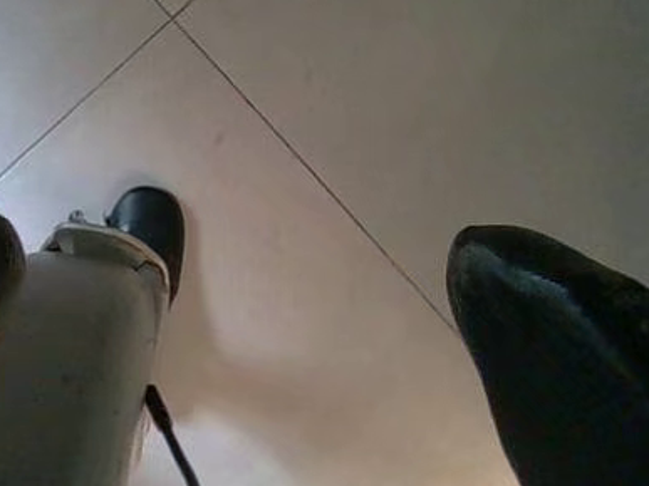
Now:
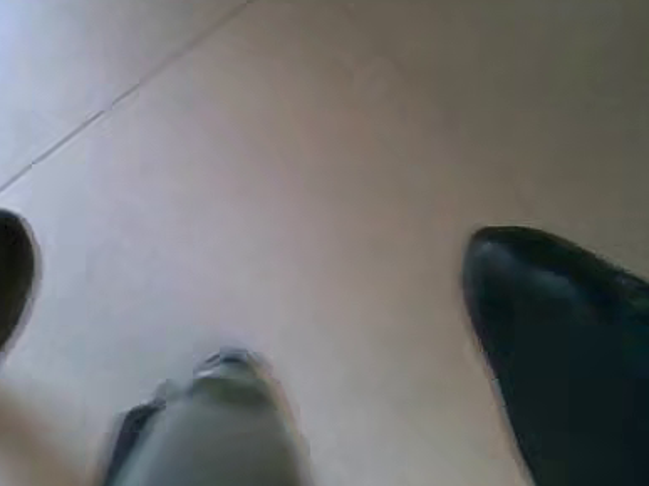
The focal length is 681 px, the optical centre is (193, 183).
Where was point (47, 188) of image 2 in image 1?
out of view
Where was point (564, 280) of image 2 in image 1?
on the gripper
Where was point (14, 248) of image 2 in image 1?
on the gripper
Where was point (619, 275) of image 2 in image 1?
on the gripper
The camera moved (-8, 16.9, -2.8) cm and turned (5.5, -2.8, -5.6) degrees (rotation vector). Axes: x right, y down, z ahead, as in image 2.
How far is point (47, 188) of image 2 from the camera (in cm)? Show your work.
Match in image 1: out of view, so can't triangulate
Estimated depth ≈ 64.5 cm
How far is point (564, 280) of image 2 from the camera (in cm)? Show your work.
Match in image 1: it moves with the camera, so can't triangulate
Estimated depth ≈ 7.7 cm
